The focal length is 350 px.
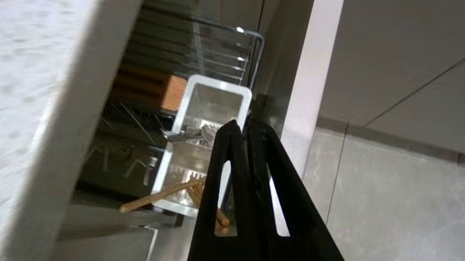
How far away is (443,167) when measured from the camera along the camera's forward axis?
0.999 metres

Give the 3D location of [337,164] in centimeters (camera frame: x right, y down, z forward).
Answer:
(29.7, 9.9, 99.6)

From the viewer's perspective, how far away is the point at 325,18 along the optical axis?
0.214 m

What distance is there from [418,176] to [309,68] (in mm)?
939

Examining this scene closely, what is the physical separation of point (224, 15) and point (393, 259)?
0.799 metres

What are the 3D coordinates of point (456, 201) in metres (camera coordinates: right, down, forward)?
(0.626, 0.201, 0.978)

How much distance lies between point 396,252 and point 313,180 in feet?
0.978

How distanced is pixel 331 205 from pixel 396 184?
0.649 ft

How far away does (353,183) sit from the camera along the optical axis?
0.984m

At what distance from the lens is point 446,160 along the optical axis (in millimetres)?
1005

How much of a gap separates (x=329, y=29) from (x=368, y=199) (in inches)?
34.13

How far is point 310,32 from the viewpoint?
210 millimetres

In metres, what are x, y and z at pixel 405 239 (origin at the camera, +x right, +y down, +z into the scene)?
(0.475, 0.304, 0.952)

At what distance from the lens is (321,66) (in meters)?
0.205

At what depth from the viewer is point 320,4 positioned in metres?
0.215

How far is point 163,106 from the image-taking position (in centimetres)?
44.0

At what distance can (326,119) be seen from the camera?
3.361ft

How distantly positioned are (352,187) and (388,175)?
10.8 cm
